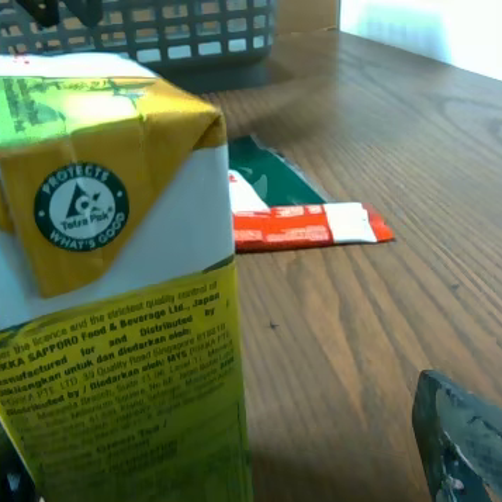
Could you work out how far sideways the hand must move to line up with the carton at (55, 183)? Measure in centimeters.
Left: 1.8 cm
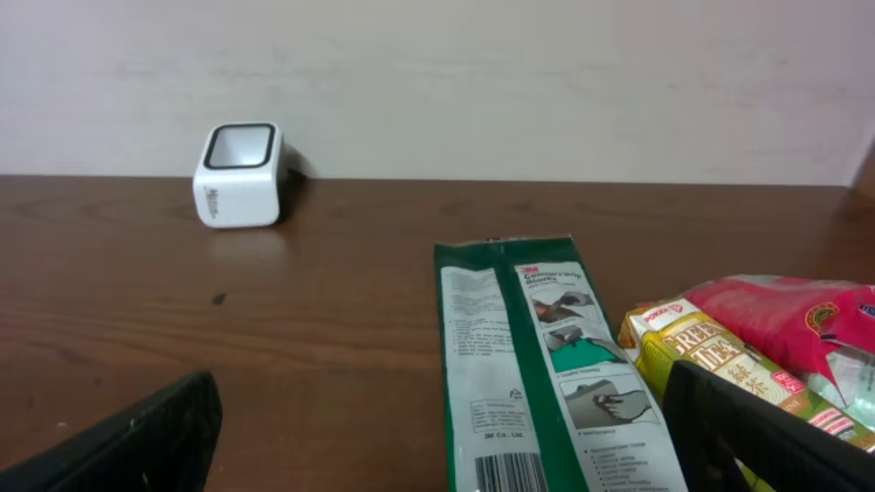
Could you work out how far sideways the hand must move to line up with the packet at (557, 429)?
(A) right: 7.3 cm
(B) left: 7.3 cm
A
